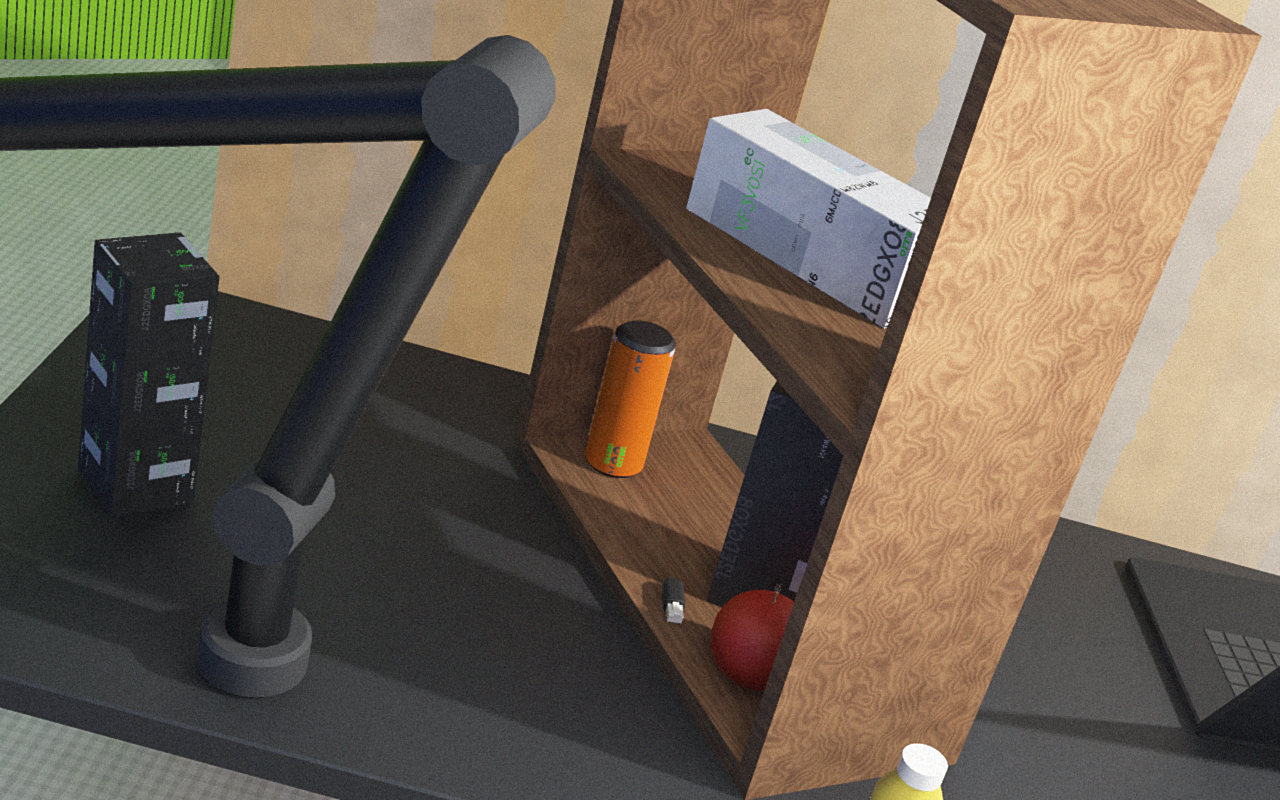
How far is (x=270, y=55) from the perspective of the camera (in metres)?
1.820

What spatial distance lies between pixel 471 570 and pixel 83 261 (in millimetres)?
2095

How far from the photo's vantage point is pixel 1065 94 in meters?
0.971

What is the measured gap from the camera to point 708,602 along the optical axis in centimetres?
137.3

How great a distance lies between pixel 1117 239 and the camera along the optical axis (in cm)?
105.5

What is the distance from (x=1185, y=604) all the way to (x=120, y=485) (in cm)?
92.9

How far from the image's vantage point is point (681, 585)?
1360mm

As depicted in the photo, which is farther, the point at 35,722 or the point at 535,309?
the point at 35,722

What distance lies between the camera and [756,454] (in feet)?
4.270

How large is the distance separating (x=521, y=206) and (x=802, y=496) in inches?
26.64

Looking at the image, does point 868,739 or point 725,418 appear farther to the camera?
point 725,418

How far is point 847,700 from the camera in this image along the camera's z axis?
3.925 feet

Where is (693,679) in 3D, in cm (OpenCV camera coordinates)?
(4.0, 21.0, 128.5)

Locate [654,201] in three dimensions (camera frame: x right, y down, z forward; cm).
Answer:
(1.1, -15.3, 132.1)

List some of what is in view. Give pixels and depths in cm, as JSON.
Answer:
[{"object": "can", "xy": [630, 398], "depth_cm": 145.6}]

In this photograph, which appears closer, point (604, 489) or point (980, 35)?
point (604, 489)

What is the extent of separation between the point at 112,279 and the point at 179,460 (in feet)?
0.527

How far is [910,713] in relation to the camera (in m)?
1.236
